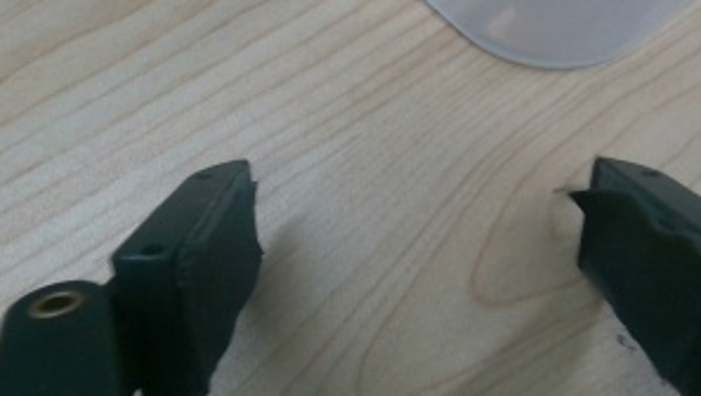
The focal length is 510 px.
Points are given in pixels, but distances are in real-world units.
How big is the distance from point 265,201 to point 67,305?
5.1cm

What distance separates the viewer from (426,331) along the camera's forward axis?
102 mm

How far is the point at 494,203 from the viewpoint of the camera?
0.363 feet

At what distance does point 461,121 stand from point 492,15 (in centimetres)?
3.1

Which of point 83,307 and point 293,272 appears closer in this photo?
point 83,307

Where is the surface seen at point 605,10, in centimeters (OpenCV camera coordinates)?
(6.5, -4.8, 12.6)

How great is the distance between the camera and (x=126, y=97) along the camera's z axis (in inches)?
5.02

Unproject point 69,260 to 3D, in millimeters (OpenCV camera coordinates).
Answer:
(-61, 14, 114)

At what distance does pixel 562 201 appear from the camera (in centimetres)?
11.0

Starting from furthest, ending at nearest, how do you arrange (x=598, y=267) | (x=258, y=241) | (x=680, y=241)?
(x=258, y=241)
(x=598, y=267)
(x=680, y=241)

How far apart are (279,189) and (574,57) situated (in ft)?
0.255

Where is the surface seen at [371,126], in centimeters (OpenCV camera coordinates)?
(0.5, -1.7, 12.0)

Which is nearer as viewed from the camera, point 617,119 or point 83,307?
point 83,307

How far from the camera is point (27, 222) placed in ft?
0.386

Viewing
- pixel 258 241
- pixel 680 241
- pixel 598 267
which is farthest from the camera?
pixel 258 241

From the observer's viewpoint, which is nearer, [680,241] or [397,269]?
[680,241]

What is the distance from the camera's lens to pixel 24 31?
13.7 cm

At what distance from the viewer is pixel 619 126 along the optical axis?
4.53 inches

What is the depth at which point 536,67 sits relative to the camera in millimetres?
122

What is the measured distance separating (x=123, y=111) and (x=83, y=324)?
74 millimetres

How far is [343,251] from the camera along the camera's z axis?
0.110 metres

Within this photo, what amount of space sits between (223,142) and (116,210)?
28mm

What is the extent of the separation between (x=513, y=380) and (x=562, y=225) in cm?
3.5
